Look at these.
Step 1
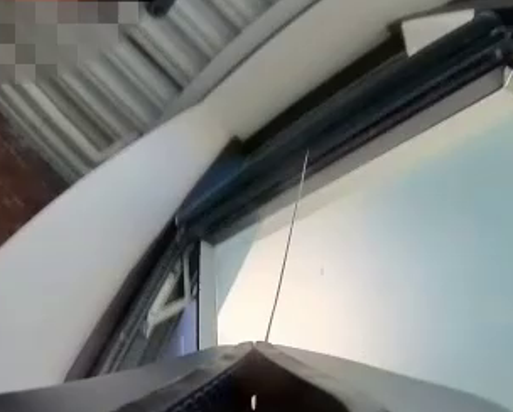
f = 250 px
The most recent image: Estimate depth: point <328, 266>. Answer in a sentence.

Looking through the camera, point <328, 266> is about 45.0 cm away.

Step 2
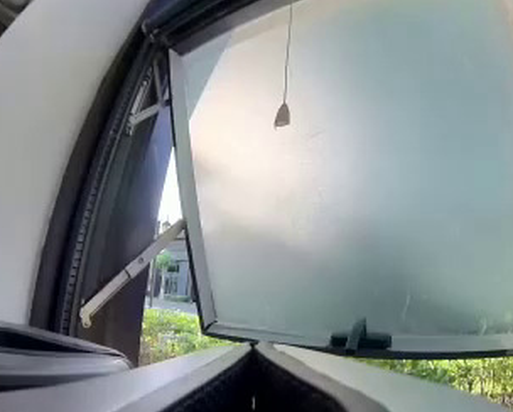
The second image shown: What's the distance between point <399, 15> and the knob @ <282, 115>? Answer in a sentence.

The straight-line distance between point <399, 15> and the knob @ <282, 115> is 31.6 cm.

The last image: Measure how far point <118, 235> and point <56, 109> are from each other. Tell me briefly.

Straight-line distance, point <118, 235> to point <56, 109>: 29.2 cm.

